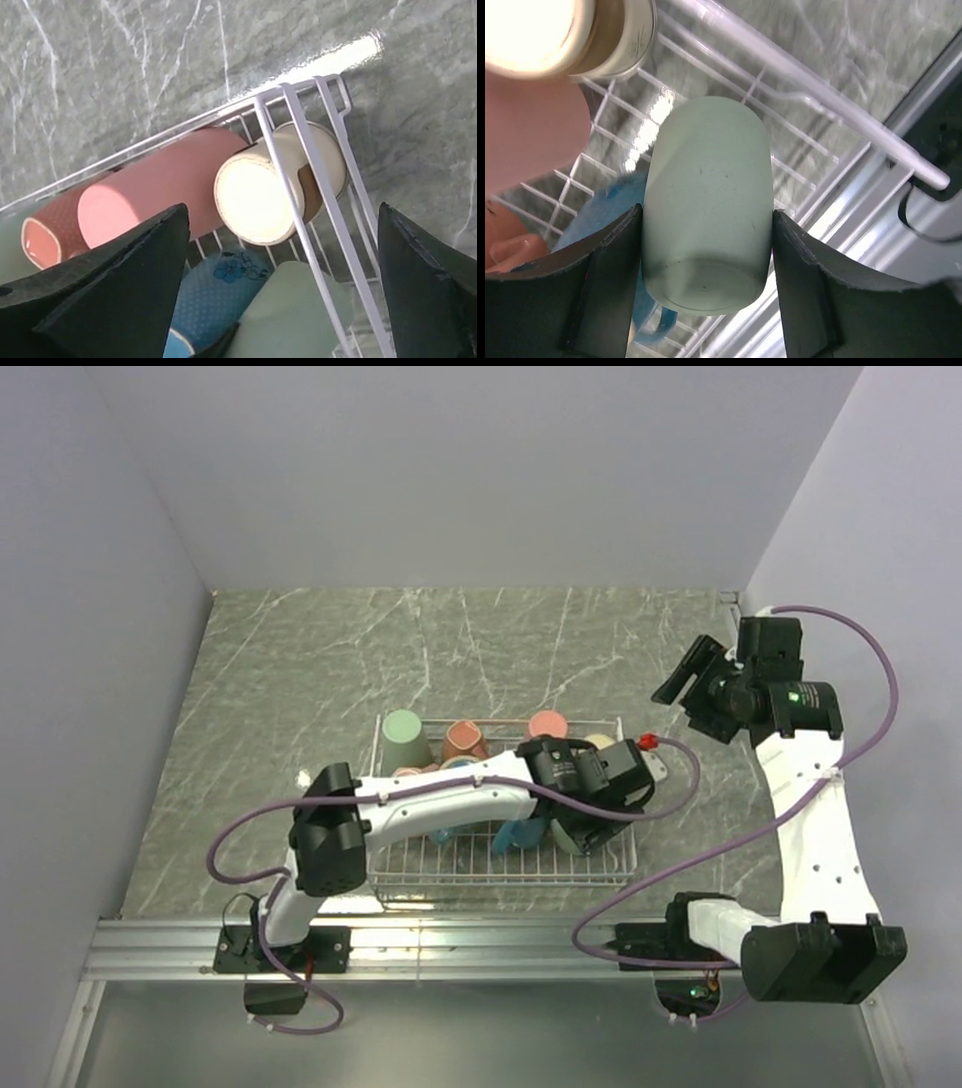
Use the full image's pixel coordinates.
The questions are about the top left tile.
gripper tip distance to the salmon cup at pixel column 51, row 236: 291 millimeters.
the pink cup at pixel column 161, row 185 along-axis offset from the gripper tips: 93 millimeters.
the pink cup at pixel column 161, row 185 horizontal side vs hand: Left.
